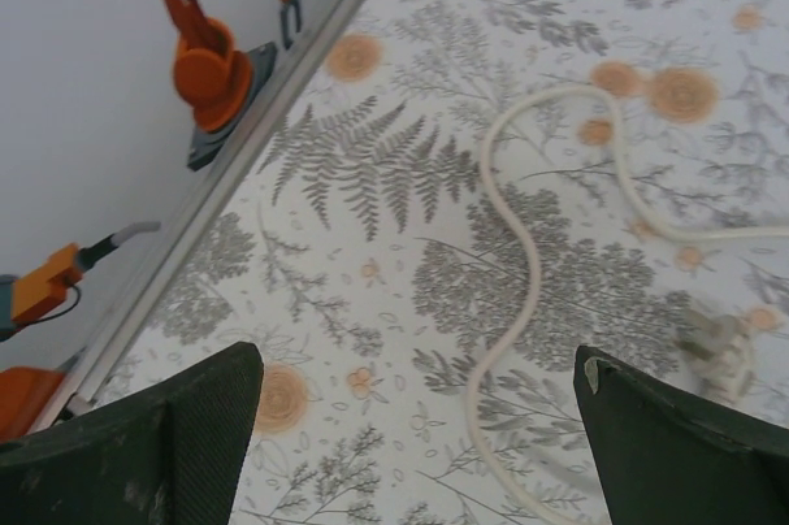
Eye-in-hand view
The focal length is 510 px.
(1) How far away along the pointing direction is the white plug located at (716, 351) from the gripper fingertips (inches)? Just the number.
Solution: 2.1
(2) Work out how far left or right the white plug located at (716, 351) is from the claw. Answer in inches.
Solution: right: 5.6
